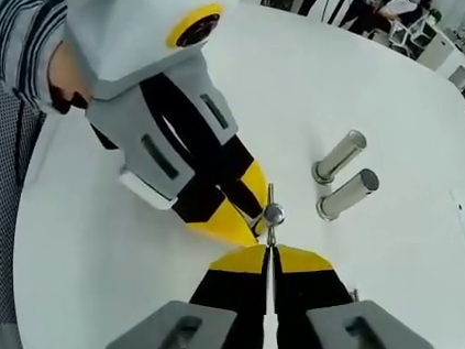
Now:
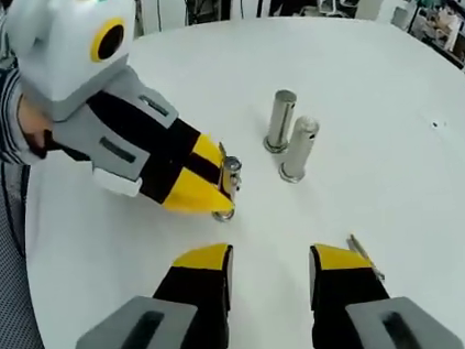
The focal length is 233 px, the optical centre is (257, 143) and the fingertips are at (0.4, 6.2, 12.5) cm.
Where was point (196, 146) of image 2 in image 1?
[245, 175]
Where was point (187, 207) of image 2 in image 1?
[212, 231]
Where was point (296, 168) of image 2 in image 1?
[335, 210]
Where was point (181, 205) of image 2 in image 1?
[207, 229]
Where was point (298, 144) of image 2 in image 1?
[351, 192]
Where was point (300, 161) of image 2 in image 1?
[343, 206]
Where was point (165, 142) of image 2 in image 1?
[214, 160]
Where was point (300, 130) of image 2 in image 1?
[361, 183]
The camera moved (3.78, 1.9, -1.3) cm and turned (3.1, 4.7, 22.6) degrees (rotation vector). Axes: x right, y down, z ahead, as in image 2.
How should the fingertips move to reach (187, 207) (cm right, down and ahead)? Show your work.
Same point in image 1: (212, 231)
Lens distortion: too large to triangulate
Depth by eye ≈ 14.0 cm
Right of the camera ≈ -4.5 cm
Down from the camera ≈ 4.1 cm
From the fingertips = (right, down, depth) − fingertips = (-4.5, 4.1, 14.0) − (0.4, 6.2, 12.5) = (-4.9, -2.1, 1.5) cm
Would the fingertips close on that exact spot? no
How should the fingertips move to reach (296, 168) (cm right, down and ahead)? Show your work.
Same point in image 1: (335, 210)
Lens distortion: too large to triangulate
Depth by eye ≈ 21.0 cm
Right of the camera = (x − centre x) × depth ÷ focal length = (296 − 257) × 21.0 ÷ 233 = 3.5 cm
Down from the camera = (y − centre y) × depth ÷ focal length = (168 − 143) × 21.0 ÷ 233 = 2.3 cm
From the fingertips = (right, down, depth) − fingertips = (3.5, 2.3, 21.0) − (0.4, 6.2, 12.5) = (3.1, -3.9, 8.5) cm
Would the fingertips close on that exact spot? no
